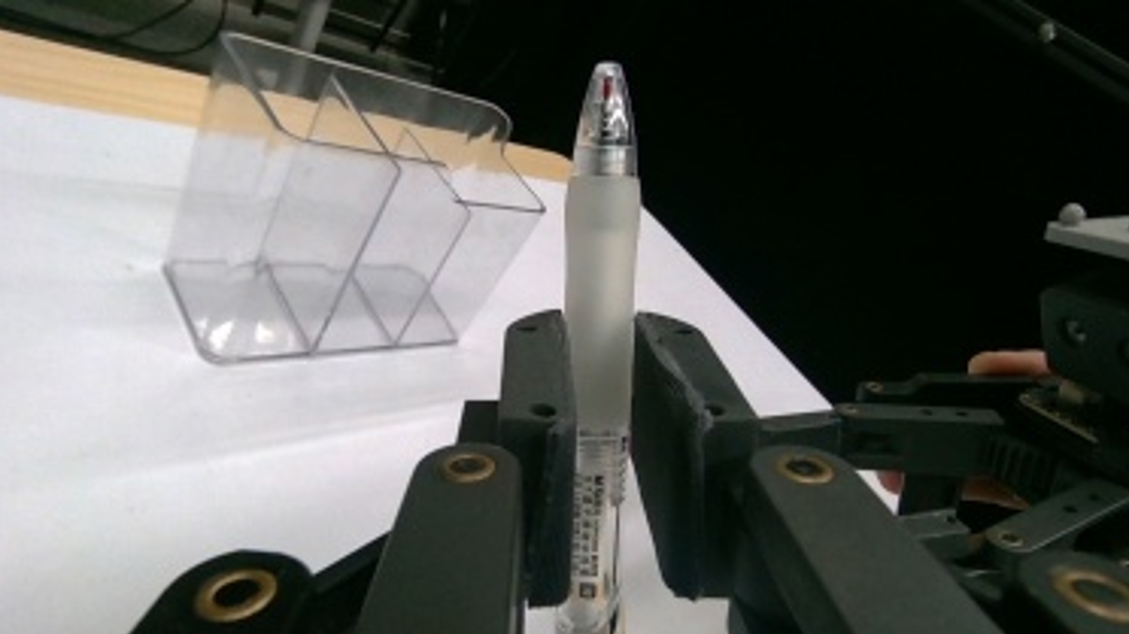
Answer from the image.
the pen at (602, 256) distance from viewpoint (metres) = 0.098
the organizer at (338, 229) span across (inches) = 5.2
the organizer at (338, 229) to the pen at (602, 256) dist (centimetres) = 16.2
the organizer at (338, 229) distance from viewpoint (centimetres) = 23.2
